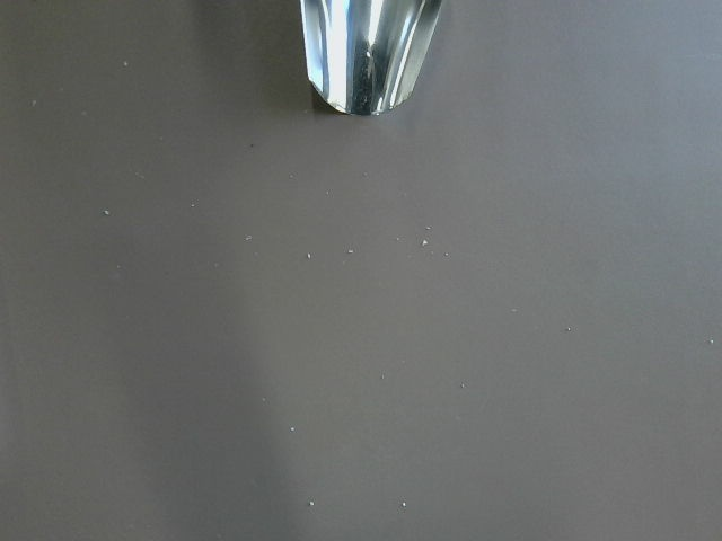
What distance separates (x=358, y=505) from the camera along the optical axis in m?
0.37

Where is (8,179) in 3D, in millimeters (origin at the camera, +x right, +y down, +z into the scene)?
(-234, -59, 343)

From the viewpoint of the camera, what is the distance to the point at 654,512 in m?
0.39

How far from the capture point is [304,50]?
0.35 m

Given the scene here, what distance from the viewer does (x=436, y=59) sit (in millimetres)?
354

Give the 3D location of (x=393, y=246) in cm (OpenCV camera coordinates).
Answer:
(2.1, -1.6, 36.1)

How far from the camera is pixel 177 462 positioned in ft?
1.19

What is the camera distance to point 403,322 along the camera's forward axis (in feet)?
1.20

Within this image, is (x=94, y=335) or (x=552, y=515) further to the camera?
(x=552, y=515)

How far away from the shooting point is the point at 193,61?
0.34 m

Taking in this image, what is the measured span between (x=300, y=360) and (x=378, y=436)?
78 mm

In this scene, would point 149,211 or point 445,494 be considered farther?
point 445,494

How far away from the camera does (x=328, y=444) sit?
368mm

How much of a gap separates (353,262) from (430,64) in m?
0.14

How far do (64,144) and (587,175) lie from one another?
13.99 inches

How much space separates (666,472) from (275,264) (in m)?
0.33

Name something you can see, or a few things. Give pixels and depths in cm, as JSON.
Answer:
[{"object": "metal scoop", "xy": [369, 51], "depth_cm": 32.6}]

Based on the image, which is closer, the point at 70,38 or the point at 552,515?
the point at 70,38
